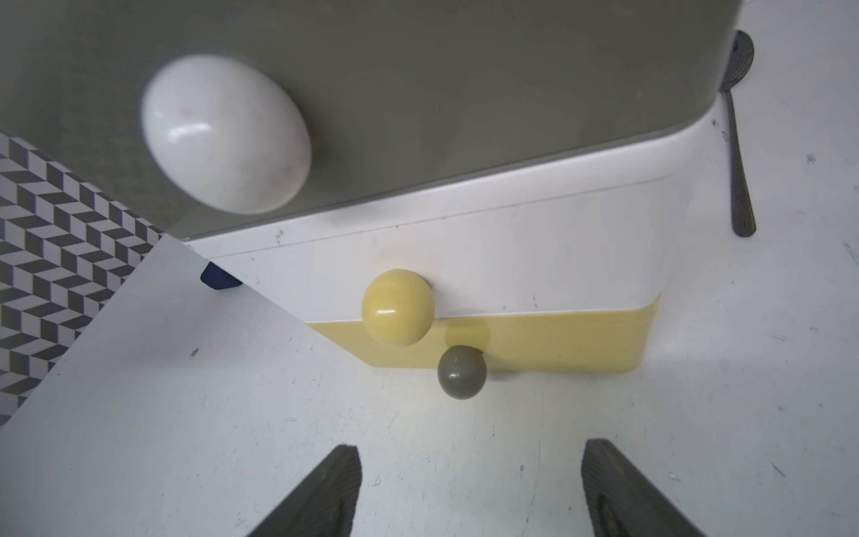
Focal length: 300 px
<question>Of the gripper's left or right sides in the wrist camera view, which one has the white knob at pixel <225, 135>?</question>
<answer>left</answer>
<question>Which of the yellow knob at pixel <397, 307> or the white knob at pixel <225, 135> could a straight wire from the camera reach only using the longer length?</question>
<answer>the yellow knob</answer>
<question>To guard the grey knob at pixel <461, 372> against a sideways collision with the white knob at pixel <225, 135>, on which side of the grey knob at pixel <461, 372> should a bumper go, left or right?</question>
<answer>left</answer>
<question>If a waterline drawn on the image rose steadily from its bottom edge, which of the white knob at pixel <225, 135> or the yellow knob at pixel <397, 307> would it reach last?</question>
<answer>the white knob</answer>
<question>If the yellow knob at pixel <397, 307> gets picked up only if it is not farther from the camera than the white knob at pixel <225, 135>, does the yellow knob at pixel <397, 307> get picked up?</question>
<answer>no</answer>
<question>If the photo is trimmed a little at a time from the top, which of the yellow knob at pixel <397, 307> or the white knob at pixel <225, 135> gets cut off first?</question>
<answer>the white knob</answer>
